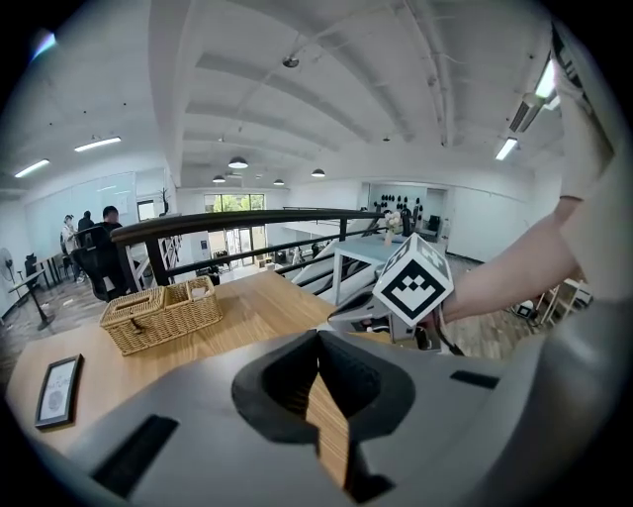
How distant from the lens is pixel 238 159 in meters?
3.182

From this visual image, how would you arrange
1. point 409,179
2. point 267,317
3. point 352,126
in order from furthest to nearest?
point 409,179 > point 352,126 > point 267,317

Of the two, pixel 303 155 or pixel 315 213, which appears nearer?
pixel 315 213

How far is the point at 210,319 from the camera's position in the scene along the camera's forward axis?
328 mm

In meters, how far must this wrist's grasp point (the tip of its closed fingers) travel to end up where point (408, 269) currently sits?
0.101

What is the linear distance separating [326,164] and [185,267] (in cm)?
678.7

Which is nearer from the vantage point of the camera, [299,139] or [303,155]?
[299,139]

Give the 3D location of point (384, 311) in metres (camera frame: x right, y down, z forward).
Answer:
(0.087, 0.071, 0.173)

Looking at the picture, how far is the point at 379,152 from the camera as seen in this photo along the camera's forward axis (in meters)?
4.581

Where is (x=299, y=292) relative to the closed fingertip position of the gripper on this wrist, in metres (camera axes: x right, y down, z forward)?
(-0.067, 0.080, 0.411)

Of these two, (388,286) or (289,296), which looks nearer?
(388,286)

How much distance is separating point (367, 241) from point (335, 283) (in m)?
0.532

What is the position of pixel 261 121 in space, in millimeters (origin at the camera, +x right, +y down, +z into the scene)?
(-1549, -3854, 3290)

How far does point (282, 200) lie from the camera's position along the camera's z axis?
7.017 meters

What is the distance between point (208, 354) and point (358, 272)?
2156 millimetres

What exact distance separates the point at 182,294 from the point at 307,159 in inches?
288.36

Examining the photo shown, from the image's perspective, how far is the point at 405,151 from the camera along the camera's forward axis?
13.204 feet

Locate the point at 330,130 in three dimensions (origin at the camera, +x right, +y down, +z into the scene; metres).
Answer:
(0.512, -4.223, 4.152)

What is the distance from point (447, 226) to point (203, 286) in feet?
20.000

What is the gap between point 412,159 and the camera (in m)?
3.964

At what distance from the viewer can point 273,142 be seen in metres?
4.779

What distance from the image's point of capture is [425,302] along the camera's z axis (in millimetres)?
134

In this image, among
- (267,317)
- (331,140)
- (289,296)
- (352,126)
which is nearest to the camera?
(267,317)

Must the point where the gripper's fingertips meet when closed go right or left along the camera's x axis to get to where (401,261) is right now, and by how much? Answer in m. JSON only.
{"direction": "right", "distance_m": 0.080}

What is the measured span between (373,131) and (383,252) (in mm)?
5074

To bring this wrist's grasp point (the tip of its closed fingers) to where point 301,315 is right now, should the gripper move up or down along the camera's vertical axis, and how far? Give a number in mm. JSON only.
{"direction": "down", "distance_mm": 118}

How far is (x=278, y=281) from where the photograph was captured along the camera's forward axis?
0.587 m
